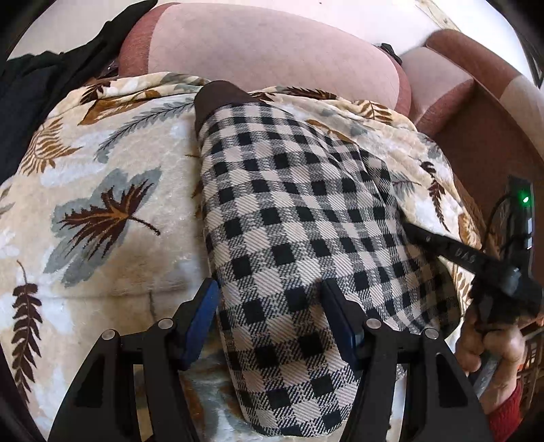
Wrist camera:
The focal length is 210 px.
Which is at a greater distance from the camera, the point at (323, 57) or the leaf-patterned blanket at (102, 204)? Format: JSON -> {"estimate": "point at (323, 57)"}
How far is the black-and-cream checked garment at (289, 204) from me, looking through this camera (inches)? Format: JSON -> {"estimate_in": 5.8}
Distance of the point at (263, 304) from the lens (inches)? Format: JSON -> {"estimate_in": 4.5}
Do you think the point at (291, 327) or the point at (299, 197) is closer to the camera? Format: JSON -> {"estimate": "point at (291, 327)"}
